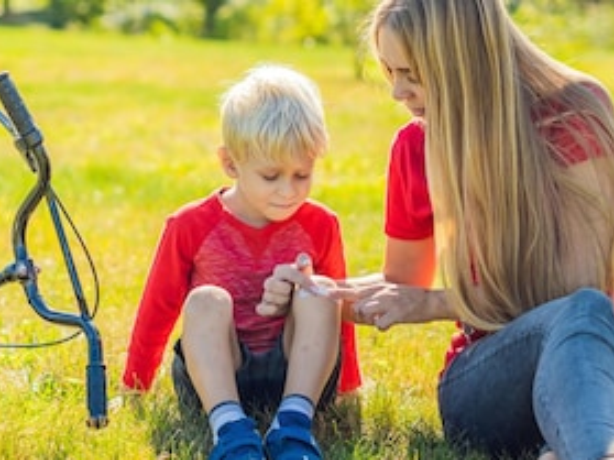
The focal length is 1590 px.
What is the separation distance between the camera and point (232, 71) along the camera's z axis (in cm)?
2674

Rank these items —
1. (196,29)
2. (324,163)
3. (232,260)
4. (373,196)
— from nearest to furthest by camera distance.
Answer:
1. (232,260)
2. (373,196)
3. (324,163)
4. (196,29)

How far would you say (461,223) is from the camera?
158 inches

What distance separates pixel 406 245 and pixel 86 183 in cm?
629

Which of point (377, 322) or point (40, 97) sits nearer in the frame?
point (377, 322)

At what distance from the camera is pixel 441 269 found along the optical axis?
4.10 metres

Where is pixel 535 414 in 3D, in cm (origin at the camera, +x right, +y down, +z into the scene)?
(52, 42, 369)

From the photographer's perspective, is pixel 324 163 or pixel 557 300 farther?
pixel 324 163

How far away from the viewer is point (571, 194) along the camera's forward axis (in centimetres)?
402

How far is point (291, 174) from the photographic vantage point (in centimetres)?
424

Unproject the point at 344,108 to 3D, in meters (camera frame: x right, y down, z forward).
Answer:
(0.42, -1.36, 17.99)

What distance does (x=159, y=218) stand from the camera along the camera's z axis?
8.97 m

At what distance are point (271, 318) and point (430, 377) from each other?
1.05 m

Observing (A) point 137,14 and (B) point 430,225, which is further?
(A) point 137,14

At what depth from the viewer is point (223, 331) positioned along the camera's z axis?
4.14 m

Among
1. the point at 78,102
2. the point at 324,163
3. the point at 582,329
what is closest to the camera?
the point at 582,329

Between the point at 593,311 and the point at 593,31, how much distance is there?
122 ft

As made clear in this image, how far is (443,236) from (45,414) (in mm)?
1223

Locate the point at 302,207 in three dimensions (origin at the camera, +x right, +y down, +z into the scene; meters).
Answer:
(-0.01, -0.06, 4.45)

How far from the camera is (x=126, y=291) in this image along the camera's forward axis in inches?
267

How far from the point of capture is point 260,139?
4.17 metres

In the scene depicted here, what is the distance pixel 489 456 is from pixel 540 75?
3.26 ft

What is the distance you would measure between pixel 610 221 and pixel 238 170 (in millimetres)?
982
